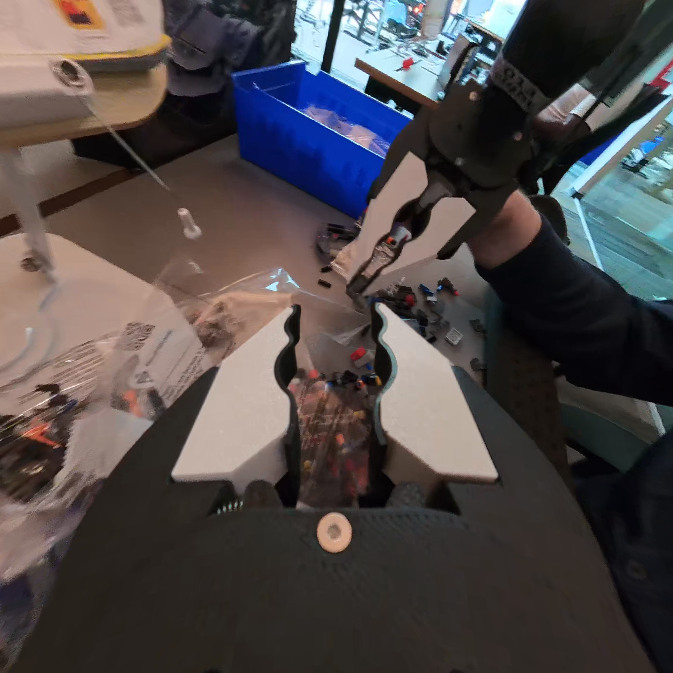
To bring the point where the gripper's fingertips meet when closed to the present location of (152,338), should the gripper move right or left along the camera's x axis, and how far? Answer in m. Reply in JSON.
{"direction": "left", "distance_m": 0.102}

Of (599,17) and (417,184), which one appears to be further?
(417,184)

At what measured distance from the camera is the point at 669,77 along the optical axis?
9.485 feet

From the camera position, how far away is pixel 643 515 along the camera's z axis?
26.6cm

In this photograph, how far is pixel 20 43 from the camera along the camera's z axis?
0.390 ft

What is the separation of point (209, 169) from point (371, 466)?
0.451 m

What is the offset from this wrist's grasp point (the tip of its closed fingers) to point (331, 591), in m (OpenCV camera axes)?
(-0.001, 0.054, -0.109)

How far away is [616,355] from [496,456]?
0.379m

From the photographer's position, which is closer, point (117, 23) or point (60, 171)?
point (117, 23)

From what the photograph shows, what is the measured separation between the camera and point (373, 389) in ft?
0.854

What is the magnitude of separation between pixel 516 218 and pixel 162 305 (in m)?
0.356

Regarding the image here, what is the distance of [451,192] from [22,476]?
342 millimetres

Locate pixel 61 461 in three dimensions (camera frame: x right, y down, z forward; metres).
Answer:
(-0.173, 0.079, 0.177)

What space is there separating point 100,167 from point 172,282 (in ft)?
0.681

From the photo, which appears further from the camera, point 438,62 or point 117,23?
point 438,62

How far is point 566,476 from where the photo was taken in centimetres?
28.0

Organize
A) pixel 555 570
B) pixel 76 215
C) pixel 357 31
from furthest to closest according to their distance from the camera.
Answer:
pixel 357 31 > pixel 76 215 > pixel 555 570

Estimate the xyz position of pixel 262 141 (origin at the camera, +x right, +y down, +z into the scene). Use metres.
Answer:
(-0.110, -0.291, 0.422)

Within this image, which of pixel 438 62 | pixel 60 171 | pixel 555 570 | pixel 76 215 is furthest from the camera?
pixel 438 62

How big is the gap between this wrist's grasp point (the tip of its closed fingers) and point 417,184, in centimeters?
12.0

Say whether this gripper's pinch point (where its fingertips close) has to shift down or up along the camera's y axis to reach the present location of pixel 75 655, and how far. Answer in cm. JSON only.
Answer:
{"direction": "down", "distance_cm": 5.8}

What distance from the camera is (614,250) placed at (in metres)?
2.762

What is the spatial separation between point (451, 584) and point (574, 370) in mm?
426

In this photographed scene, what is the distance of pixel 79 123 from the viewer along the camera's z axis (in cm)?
14.6

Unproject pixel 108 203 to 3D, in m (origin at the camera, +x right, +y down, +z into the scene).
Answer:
(-0.261, -0.152, 0.322)

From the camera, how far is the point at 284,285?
0.275m

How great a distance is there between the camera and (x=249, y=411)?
0.077 meters
